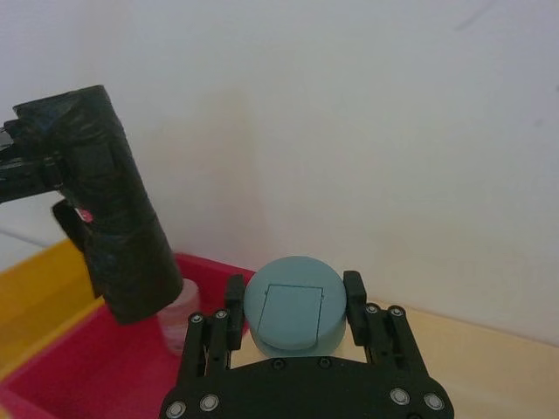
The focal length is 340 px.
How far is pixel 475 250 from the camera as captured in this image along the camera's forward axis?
0.317 m

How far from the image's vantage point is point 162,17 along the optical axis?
0.351 m

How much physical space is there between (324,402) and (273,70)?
29.9 centimetres

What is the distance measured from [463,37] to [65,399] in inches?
19.29

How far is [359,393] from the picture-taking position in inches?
3.86

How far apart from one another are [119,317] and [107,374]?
0.575ft

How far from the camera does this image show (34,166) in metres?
0.185

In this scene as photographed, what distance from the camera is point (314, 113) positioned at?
0.328 metres

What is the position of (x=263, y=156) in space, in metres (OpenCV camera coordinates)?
(-0.019, -0.057, 0.372)

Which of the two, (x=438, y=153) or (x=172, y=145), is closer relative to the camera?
(x=438, y=153)

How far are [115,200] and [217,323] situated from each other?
0.122 meters

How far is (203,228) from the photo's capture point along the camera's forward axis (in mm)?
455

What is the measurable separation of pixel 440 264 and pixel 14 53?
0.603m

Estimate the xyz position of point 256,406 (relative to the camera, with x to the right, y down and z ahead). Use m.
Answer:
(-0.007, 0.056, 0.097)

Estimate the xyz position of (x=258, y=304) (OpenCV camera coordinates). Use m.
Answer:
(-0.010, 0.042, 0.154)

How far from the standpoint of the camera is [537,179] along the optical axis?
27.6cm

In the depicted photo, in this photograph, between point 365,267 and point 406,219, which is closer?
point 406,219

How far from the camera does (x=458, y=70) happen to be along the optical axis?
267 mm

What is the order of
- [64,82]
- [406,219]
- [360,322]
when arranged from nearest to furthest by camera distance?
1. [360,322]
2. [406,219]
3. [64,82]

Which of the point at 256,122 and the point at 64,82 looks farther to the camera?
the point at 64,82

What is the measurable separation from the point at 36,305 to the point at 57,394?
19.0cm

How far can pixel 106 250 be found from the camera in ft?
0.761

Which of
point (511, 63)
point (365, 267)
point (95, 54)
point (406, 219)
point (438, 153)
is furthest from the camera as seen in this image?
point (95, 54)
